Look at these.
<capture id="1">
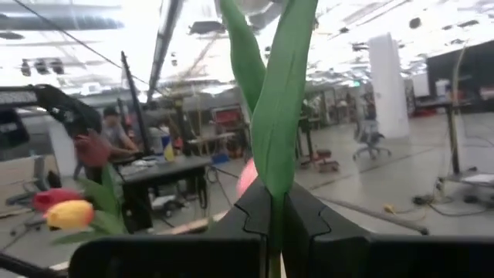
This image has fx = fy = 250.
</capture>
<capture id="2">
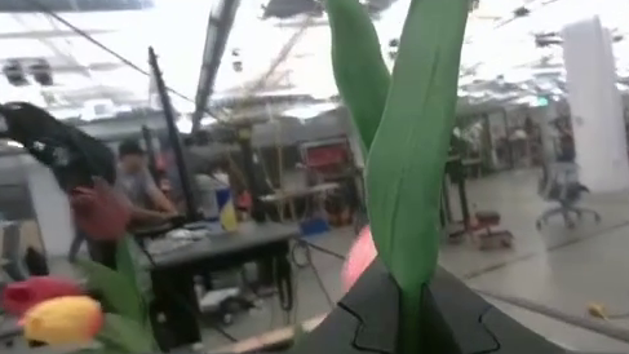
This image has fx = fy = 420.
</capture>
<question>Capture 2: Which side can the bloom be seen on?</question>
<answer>left</answer>
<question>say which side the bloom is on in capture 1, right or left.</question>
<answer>left</answer>
